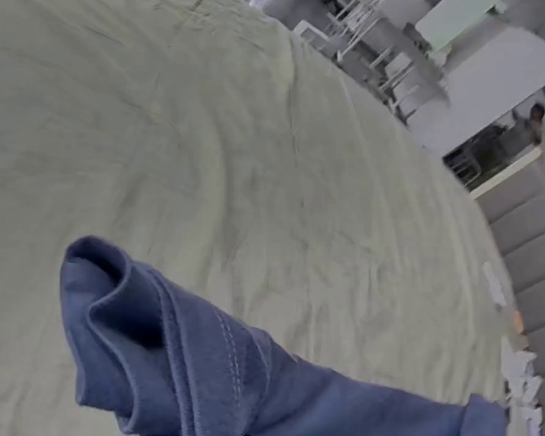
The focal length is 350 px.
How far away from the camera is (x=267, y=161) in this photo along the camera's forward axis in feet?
1.39

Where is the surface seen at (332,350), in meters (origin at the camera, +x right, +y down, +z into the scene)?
(0.059, 0.122, 0.308)

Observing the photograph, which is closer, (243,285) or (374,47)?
(243,285)

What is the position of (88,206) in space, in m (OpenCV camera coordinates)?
(-0.140, -0.013, 0.244)

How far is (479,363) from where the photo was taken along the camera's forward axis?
0.52 metres

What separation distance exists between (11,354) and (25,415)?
0.124ft

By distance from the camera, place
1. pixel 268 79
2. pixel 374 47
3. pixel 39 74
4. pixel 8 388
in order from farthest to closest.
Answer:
pixel 374 47 → pixel 268 79 → pixel 39 74 → pixel 8 388

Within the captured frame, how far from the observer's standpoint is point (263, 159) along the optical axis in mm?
423

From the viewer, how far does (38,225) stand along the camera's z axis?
0.21 metres

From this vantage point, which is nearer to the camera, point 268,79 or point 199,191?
point 199,191

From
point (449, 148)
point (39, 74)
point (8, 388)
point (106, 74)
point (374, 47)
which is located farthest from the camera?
point (374, 47)

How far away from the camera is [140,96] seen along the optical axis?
0.36 metres

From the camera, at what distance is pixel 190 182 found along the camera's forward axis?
32.5 centimetres

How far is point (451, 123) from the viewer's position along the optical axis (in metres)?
3.09

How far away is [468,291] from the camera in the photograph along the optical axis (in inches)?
25.32

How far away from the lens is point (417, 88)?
3.84 metres

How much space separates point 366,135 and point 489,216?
0.94 m

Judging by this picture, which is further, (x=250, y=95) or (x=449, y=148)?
(x=449, y=148)

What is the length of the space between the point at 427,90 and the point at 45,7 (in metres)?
4.05

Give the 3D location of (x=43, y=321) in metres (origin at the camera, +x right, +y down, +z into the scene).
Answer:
(-0.140, 0.060, 0.175)

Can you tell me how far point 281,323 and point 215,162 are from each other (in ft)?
0.59

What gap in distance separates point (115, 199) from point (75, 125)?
94mm

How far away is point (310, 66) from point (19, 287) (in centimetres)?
80.9
